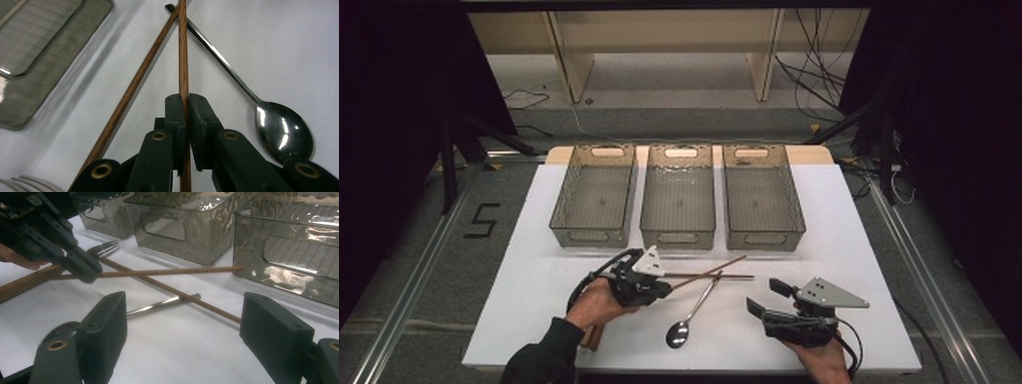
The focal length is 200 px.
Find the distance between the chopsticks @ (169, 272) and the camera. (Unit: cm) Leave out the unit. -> 26.5
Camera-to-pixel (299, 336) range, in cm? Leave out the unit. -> 6.7
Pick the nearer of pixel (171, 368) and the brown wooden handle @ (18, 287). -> pixel (171, 368)
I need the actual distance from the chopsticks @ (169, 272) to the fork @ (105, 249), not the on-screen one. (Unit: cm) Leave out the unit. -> 14.5
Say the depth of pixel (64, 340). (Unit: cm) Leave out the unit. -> 6.4
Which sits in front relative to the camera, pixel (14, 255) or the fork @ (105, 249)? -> pixel (14, 255)
